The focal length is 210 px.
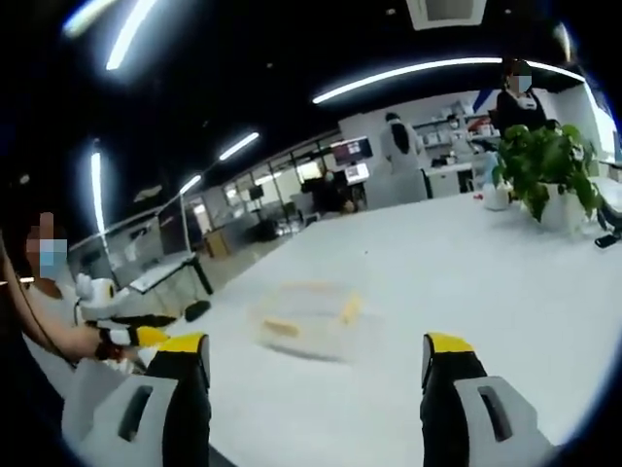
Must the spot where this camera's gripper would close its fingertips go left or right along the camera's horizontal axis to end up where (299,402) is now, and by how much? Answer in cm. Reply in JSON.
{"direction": "left", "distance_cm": 3.0}

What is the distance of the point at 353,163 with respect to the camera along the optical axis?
321.0cm

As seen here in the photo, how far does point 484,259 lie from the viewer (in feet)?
1.106

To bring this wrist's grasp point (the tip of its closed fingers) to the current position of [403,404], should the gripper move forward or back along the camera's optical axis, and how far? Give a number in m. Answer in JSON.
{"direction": "forward", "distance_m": 0.031}

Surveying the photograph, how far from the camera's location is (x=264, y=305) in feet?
1.608

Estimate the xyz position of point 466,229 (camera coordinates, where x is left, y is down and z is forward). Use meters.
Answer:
(-0.463, -0.034, 0.503)

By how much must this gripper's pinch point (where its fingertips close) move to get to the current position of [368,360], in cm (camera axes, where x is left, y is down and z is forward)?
(-6.3, 11.0, 11.6)

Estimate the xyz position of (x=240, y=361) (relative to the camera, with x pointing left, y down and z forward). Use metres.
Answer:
(0.132, 0.216, 0.306)

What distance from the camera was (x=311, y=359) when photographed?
279 mm

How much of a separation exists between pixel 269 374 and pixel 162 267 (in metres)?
0.720

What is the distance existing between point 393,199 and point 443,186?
5.422ft

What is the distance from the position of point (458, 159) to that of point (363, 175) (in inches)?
82.12

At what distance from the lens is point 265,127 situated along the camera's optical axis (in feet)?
14.115

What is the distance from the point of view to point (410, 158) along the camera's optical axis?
2.151m

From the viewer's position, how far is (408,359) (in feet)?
0.716

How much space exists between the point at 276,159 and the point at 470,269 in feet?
18.551

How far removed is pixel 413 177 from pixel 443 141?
4275 mm

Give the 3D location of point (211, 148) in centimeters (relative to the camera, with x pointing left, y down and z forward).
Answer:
(239.9, -213.7, 401.9)

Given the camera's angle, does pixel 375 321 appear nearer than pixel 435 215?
Yes

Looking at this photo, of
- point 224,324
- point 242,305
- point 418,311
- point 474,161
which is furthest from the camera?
point 474,161

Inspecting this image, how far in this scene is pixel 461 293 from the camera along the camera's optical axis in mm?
286

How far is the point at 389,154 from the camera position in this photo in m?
2.300

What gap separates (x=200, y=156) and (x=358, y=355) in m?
5.171

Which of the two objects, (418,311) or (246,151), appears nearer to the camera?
(418,311)

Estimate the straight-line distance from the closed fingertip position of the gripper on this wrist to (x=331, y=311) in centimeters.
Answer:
27.3

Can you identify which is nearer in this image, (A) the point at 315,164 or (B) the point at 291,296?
(B) the point at 291,296

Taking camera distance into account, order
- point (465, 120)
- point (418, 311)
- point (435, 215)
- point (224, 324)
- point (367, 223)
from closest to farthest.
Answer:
point (418, 311) → point (224, 324) → point (435, 215) → point (367, 223) → point (465, 120)
